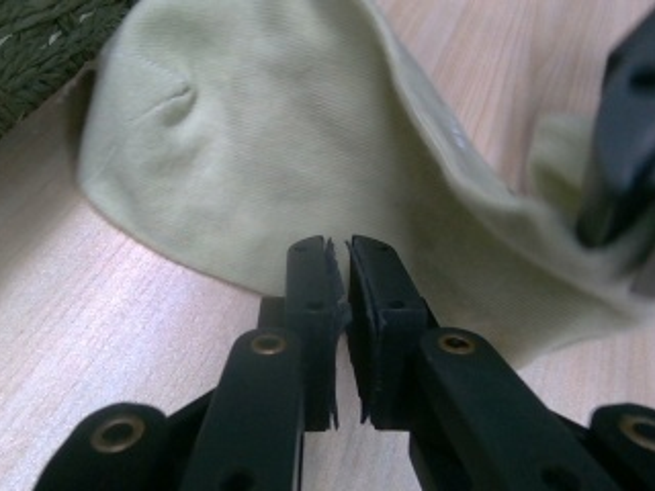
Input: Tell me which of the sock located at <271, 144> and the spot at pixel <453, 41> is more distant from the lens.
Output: spot at pixel <453, 41>
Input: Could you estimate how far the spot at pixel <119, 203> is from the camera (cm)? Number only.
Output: 10.8
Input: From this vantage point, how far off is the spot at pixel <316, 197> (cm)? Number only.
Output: 11.1
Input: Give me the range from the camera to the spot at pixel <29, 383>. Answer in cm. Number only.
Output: 8.5
